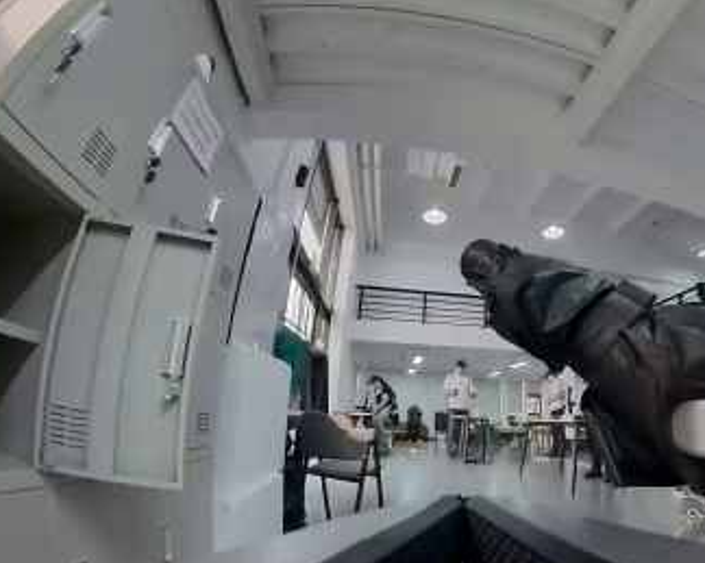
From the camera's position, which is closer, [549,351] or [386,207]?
[549,351]

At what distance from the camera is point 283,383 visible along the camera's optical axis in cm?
152.8

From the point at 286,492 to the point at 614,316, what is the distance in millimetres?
2275

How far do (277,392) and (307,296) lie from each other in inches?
132.57

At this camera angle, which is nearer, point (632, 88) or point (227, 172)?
point (227, 172)

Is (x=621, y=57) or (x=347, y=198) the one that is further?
(x=347, y=198)

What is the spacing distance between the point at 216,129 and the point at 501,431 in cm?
486.4

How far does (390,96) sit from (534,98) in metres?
0.872

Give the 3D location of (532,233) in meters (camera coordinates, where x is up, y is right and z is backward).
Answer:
(1.000, 3.245, -5.513)

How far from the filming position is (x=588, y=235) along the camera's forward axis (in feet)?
15.782

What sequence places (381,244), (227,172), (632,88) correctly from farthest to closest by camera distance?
(381,244)
(632,88)
(227,172)

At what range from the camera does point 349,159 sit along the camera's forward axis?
17.009 ft

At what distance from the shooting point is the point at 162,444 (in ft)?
1.580

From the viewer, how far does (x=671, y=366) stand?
96mm

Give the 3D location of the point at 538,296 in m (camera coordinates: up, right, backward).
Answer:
(-0.006, 0.106, -0.170)

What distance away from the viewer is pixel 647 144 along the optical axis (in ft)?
5.399

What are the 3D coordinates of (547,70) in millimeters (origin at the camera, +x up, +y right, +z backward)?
(1268, 999, -1539)

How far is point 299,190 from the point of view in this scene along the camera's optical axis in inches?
125.37

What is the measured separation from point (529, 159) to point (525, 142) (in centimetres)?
14.1

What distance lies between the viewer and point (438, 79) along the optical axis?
179.9cm

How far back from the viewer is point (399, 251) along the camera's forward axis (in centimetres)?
609.0

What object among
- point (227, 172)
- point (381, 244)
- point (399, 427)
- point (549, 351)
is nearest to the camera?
point (549, 351)

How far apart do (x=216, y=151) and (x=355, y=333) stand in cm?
487.4
